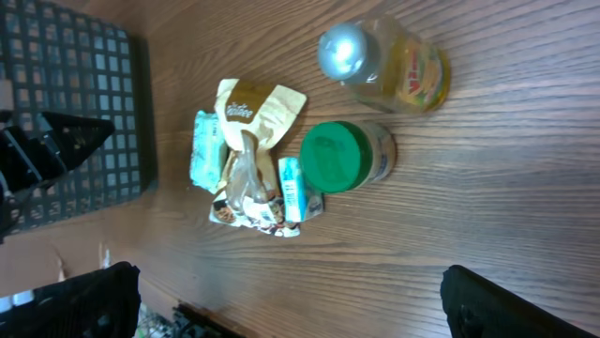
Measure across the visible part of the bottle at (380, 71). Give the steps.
Actual span ≈ 5.3 cm
Edges: (361, 100), (407, 31)
Span in the image = √((407 − 361)² + (100 − 31)²) = 83 px
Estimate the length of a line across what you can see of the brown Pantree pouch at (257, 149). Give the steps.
Actual span ≈ 20.0 cm
Edges: (253, 227), (261, 84)
Span in the image = √((261 − 253)² + (227 − 84)²) = 143 px
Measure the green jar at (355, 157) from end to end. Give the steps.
Actual span ≈ 9.7 cm
Edges: (300, 157), (395, 157)
Span in the image = 395 − 300 = 95 px
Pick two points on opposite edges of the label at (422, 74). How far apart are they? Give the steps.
Actual span ≈ 4.7 cm
Edges: (418, 105), (427, 44)
Span in the image = √((427 − 418)² + (105 − 44)²) = 62 px
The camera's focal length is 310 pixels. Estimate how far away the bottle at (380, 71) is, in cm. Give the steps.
Distance = focal length × actual span / span in the image = 310 × 5.3 / 83 = 19.8 cm
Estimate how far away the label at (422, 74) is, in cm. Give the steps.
Distance = focal length × actual span / span in the image = 310 × 4.7 / 62 = 23.5 cm
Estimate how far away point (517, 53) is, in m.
0.25
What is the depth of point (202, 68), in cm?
51.7
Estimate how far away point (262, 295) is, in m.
0.48
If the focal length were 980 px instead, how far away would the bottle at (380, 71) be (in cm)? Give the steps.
Distance = focal length × actual span / span in the image = 980 × 5.3 / 83 = 62.6 cm
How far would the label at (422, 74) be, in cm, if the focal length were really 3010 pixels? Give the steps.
Distance = focal length × actual span / span in the image = 3010 × 4.7 / 62 = 228.2 cm
